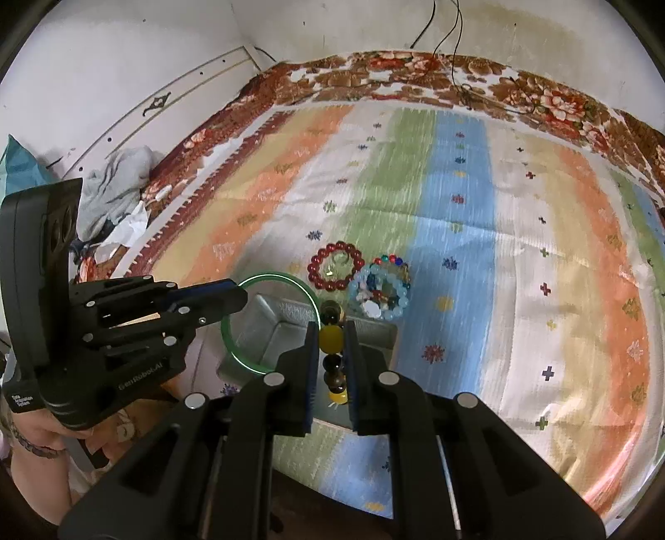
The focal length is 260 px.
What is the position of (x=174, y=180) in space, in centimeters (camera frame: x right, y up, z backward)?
(-43.1, 24.3, -57.3)

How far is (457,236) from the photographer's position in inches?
12.29

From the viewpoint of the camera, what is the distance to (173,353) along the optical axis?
0.101m

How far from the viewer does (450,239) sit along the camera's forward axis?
312 millimetres

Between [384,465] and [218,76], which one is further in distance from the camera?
[218,76]

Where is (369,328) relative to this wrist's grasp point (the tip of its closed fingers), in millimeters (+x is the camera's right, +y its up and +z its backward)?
(32, -16, -91)

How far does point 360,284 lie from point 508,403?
0.220 metres

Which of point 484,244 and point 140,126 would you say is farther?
point 140,126

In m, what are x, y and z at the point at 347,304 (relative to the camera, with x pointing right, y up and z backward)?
(0.018, -0.041, -0.298)

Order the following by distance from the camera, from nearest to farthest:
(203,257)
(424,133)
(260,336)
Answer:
1. (260,336)
2. (203,257)
3. (424,133)

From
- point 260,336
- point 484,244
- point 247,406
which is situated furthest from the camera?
point 484,244

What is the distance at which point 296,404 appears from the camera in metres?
0.069

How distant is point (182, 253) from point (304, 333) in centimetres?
28.4

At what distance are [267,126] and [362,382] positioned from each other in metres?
0.747

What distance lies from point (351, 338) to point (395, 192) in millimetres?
323

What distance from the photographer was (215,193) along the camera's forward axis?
1.607ft

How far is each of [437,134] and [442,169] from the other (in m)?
0.142

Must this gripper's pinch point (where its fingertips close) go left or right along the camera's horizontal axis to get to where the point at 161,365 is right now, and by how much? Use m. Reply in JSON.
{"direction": "left", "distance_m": 0.081}

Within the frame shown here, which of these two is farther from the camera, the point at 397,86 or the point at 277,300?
the point at 397,86

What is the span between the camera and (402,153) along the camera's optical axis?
43.6 centimetres

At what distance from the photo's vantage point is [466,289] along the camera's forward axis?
0.886ft

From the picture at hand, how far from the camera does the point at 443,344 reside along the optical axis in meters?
0.241

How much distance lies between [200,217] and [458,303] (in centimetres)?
46.6

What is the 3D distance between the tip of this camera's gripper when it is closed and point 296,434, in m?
0.068

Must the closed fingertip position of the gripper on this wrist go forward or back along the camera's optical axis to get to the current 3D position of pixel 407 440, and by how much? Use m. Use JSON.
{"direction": "back", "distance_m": 0.079}

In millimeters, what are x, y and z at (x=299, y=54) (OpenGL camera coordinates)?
(-156, 1031, -897)

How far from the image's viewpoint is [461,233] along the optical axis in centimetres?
31.3
